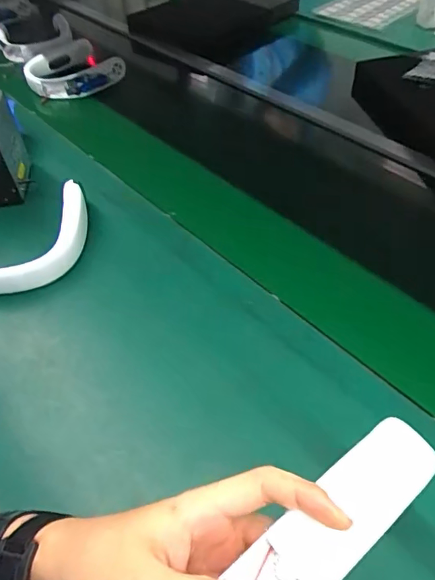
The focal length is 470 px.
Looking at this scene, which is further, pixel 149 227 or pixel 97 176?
pixel 97 176

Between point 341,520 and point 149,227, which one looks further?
point 149,227

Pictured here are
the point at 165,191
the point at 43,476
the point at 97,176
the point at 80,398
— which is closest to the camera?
the point at 43,476

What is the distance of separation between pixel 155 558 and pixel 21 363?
398 millimetres

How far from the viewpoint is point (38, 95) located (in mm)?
1112

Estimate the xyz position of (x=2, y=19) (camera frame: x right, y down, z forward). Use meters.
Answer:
(-0.630, -0.794, 1.383)

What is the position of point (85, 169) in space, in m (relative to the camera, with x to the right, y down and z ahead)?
(-0.236, -0.216, 0.843)

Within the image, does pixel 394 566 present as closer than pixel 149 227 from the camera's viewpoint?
Yes

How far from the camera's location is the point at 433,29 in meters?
1.270

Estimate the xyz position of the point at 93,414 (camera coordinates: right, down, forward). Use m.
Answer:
(-0.141, 0.142, 0.544)

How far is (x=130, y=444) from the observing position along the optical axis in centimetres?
51.7

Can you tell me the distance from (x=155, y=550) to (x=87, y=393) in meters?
0.321

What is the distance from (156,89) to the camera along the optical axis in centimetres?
185.4

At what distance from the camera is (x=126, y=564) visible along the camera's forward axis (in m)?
0.265

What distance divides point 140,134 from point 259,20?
743 mm

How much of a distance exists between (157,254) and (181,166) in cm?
26.9

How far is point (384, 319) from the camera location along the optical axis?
659 millimetres

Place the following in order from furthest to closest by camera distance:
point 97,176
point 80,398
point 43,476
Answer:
1. point 97,176
2. point 80,398
3. point 43,476

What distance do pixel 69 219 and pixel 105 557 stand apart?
547mm

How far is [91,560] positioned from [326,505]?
0.141 meters

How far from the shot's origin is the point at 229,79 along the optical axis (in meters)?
1.149

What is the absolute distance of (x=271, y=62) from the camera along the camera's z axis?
4.739 feet

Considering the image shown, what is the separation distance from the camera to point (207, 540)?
10.90 inches
